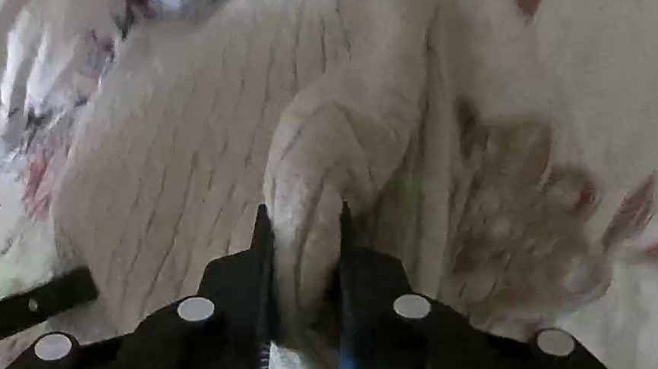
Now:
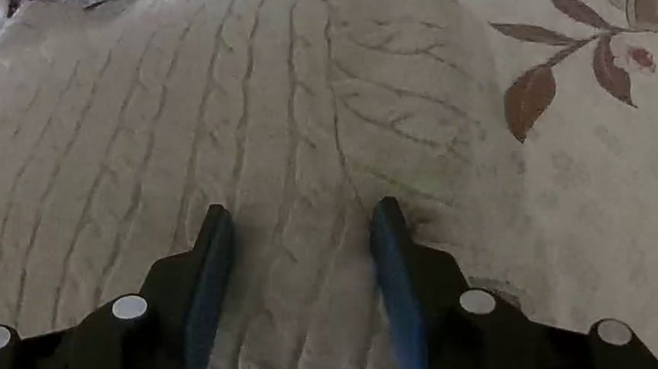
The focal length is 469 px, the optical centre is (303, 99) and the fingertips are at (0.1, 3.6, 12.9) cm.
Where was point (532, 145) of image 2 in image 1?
[539, 19]
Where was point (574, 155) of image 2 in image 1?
[572, 18]
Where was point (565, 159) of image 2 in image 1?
[566, 22]
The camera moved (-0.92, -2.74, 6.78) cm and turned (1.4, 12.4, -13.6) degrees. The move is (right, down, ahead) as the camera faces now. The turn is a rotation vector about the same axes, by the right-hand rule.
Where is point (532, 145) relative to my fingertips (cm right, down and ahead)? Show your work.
Match in image 1: (539, 19)
Lens distortion: too large to triangulate
Estimated depth ~ 15.2 cm
Right of the camera ~ 8.1 cm
Down from the camera ~ 1.6 cm
Offset = (right, down, depth) - fingertips = (8.1, 1.6, 15.2) - (0.1, 3.6, 12.9) = (8.0, -2.0, 2.3) cm
Would closing now pinch that exact spot? no
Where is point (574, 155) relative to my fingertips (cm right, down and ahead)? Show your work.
Match in image 1: (572, 18)
Lens distortion: too large to triangulate
Estimated depth ~ 14.4 cm
Right of the camera ~ 9.5 cm
Down from the camera ~ 2.0 cm
Offset = (right, down, depth) - fingertips = (9.5, 2.0, 14.4) - (0.1, 3.6, 12.9) = (9.4, -1.6, 1.5) cm
Would closing now pinch that exact spot? no
